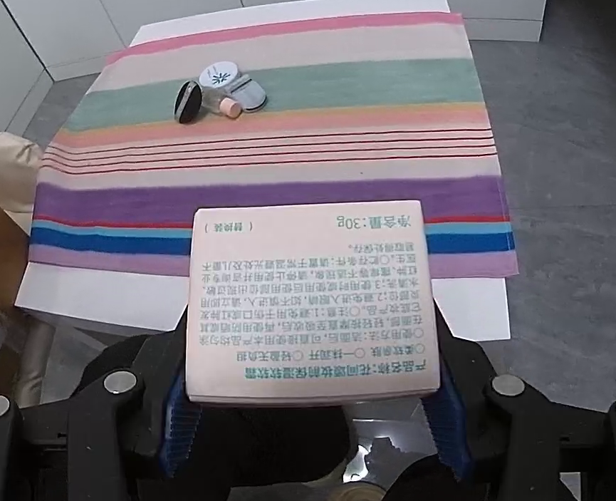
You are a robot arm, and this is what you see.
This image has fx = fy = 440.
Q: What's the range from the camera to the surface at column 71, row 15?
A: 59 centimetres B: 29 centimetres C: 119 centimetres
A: C
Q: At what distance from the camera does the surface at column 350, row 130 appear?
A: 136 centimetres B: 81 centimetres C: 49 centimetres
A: C
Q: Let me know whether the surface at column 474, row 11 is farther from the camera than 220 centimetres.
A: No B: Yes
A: A
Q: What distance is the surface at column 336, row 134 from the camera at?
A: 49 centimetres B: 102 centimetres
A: A
